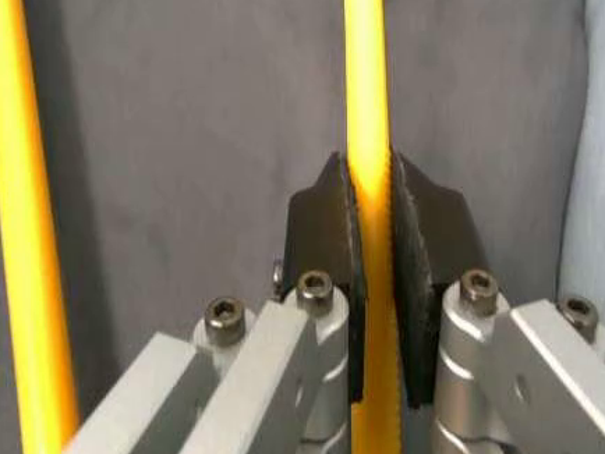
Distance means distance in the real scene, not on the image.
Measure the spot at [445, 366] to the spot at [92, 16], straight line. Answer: About 14.5 centimetres apart.
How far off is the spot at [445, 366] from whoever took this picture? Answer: 8.7 centimetres, roughly.
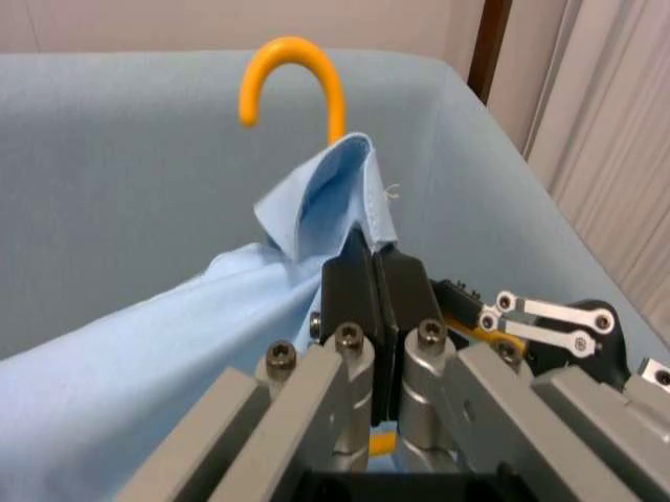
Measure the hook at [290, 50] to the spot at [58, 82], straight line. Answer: About 37.5 centimetres apart.
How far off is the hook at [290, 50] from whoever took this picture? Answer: 17.7 centimetres, roughly.
